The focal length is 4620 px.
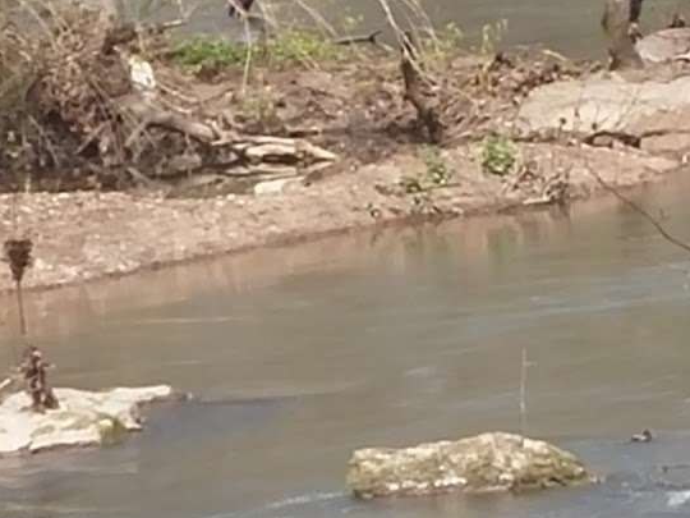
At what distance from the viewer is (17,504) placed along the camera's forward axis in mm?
21957

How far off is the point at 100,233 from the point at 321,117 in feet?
22.3

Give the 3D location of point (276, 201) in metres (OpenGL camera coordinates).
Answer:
(-0.54, 0.45, -36.32)

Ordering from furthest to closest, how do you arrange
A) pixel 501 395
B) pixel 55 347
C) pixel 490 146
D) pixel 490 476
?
pixel 490 146 > pixel 55 347 > pixel 501 395 > pixel 490 476

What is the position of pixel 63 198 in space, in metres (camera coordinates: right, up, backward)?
(-2.21, 0.47, -36.15)

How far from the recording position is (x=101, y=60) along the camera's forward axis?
38.4 m

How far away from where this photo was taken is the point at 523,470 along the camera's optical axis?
20742 millimetres

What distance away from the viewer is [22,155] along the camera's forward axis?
38.9 m

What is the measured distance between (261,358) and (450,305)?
7.31ft

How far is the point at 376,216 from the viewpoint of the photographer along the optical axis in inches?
1411

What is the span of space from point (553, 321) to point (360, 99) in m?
13.4

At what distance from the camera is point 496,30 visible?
4951 cm

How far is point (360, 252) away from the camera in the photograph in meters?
34.0

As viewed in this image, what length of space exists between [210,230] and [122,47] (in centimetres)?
437

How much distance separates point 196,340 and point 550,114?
10970mm

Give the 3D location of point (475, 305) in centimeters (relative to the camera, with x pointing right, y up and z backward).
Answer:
(84, -30, -2975)

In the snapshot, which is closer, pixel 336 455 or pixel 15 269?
pixel 336 455

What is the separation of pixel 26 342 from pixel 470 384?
4.93m

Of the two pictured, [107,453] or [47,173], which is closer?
[107,453]

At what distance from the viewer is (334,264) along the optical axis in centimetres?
3340

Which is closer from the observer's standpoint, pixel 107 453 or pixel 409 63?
pixel 107 453

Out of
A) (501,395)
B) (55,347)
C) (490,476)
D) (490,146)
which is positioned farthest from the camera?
(490,146)

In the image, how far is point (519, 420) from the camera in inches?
938
